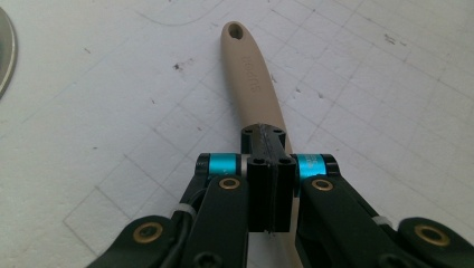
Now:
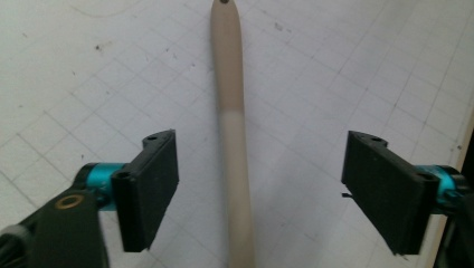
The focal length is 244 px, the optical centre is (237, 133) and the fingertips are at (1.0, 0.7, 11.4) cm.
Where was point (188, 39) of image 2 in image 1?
[286, 56]
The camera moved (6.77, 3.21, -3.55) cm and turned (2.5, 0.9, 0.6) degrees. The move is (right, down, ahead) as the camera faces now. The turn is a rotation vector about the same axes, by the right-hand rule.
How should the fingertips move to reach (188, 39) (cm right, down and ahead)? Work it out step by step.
In image 1: (286, 56)
Lens distortion: small
Corrected for the turn = (286, 56) rotated by (-2.5, -0.9, -0.6) degrees = (281, 67)
Parallax in x = 281 - 188 = 93 px
Pixels from centre = 281 - 237 = 44 px
Depth = (focal length * move right - pixels from centre * move ahead) / parallax = (244 * 6.77 - 44 * (-3.55)) / 93 = (1651.88 - (-156.2)) / 93 = 1808.08 / 93 = 19.4 cm
Right of the camera = (x - centre x) * depth / focal length = (188 - 237) * 19.4 / 244 = -3.9 cm
Down from the camera = (y - centre y) * depth / focal length = (39 - 133) * 19.4 / 244 = -7.5 cm
From the fingertips = (right, down, depth) - fingertips = (-3.9, -7.5, 19.4) - (1.0, 0.7, 11.4) = (-4.9, -8.2, 8.0) cm
Would closing now pinch that exact spot? no
